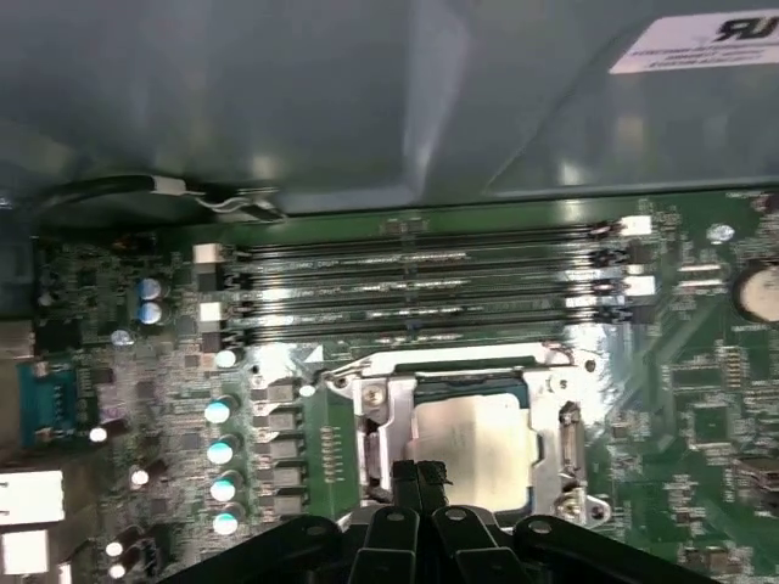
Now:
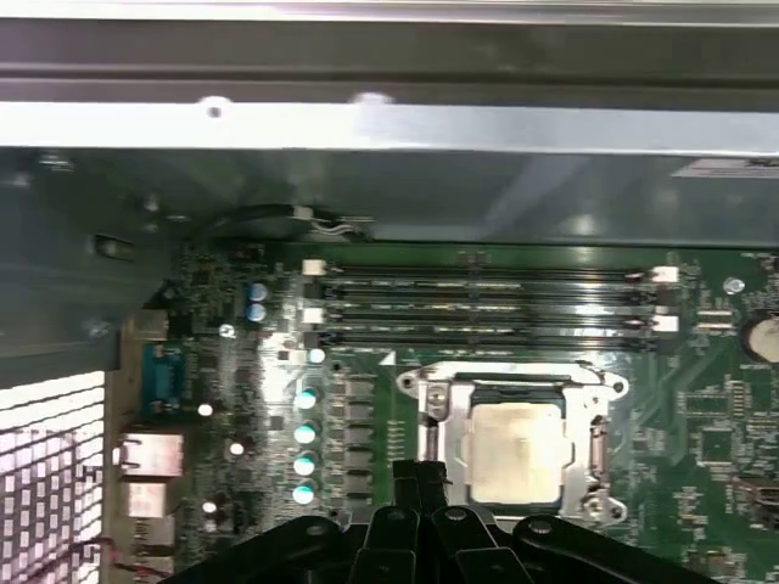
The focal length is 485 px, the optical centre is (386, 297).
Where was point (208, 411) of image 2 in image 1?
[102, 436]
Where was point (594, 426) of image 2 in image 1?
[564, 414]
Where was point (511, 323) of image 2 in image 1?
[457, 300]
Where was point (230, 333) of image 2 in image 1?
[125, 341]
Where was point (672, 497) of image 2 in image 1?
[663, 488]
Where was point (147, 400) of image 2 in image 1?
[31, 429]
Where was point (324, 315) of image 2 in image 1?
[224, 310]
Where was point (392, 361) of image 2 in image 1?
[319, 358]
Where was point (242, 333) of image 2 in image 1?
[140, 339]
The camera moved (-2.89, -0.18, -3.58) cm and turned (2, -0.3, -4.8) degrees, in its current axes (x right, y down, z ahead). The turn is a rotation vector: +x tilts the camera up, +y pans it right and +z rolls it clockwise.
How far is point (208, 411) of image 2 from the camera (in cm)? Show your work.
Match in image 1: (102, 436)
Lens distortion: small
Without the rotation = (102, 436) rotated by (-2, 0.3, 4.8) degrees = (91, 430)
Shift in x = 91 − 208 = -117 px
Pixels from centre = 91 − 386 = -295 px
Depth = (focal length × move right − pixels from centre × move ahead) ÷ shift = (485 × (-2.89) − (-295) × (-3.58)) ÷ (-117) = (-1401.65 − 1056.1) ÷ (-117) = -2457.75 ÷ (-117) = 21.0 cm
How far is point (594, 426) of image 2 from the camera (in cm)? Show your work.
Match in image 1: (564, 414)
Lens distortion: small
Without the rotation = (564, 414) rotated by (-2, 0.3, 4.8) degrees = (557, 447)
Shift in x = 557 − 594 = -37 px
Pixels from centre = 557 − 386 = 171 px
Depth = (focal length × move right − pixels from centre × move ahead) ÷ shift = (485 × (-2.89) − 171 × (-3.58)) ÷ (-37) = (-1401.65 − (-612.18)) ÷ (-37) = -789.47 ÷ (-37) = 21.3 cm
